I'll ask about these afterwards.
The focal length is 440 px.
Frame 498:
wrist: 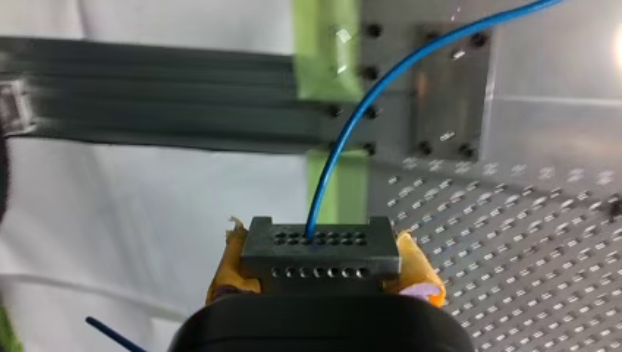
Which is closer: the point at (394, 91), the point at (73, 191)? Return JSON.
{"answer": "point at (394, 91)"}

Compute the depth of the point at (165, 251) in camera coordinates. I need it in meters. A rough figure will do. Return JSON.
{"answer_m": 0.45}

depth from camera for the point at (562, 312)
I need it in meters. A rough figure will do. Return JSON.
{"answer_m": 0.37}

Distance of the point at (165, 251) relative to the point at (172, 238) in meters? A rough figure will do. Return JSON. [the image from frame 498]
{"answer_m": 0.02}

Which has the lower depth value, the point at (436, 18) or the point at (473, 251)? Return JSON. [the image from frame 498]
{"answer": "point at (436, 18)"}

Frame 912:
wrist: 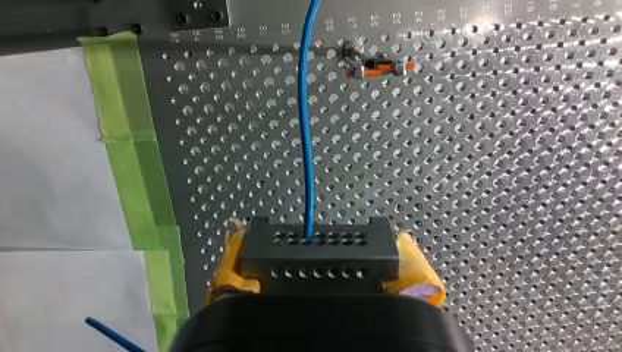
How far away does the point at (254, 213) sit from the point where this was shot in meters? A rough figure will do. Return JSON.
{"answer_m": 0.46}

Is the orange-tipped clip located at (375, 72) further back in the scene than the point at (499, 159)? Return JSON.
{"answer": false}

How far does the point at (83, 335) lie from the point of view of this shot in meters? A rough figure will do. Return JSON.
{"answer_m": 0.52}

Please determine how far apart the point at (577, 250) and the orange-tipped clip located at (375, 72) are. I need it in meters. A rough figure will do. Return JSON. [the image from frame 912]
{"answer_m": 0.36}

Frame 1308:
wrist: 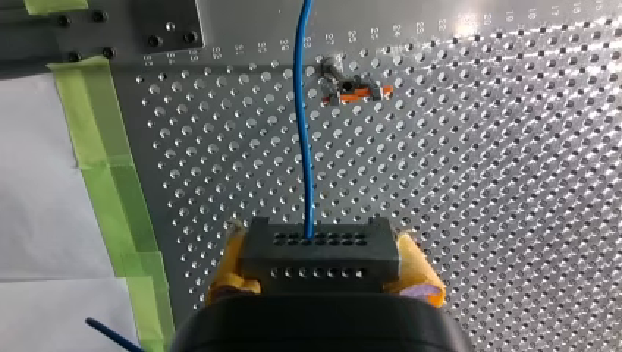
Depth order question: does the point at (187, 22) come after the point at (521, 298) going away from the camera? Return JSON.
{"answer": false}

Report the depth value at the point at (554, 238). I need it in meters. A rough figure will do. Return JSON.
{"answer_m": 0.47}

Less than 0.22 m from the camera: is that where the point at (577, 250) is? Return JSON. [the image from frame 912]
{"answer": false}

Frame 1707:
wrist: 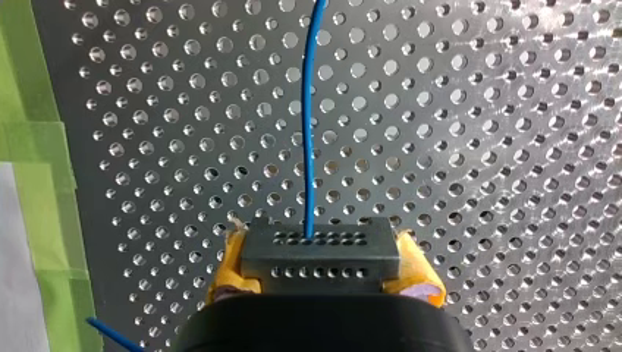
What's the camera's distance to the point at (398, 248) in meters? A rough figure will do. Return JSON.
{"answer_m": 0.12}

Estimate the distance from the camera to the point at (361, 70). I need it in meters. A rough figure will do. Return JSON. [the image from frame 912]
{"answer_m": 0.25}

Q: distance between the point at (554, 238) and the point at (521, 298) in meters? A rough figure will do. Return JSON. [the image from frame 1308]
{"answer_m": 0.08}

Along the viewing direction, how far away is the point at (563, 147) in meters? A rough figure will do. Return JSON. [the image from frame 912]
{"answer_m": 0.44}

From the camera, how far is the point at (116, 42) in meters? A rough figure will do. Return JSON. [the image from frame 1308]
{"answer_m": 0.38}

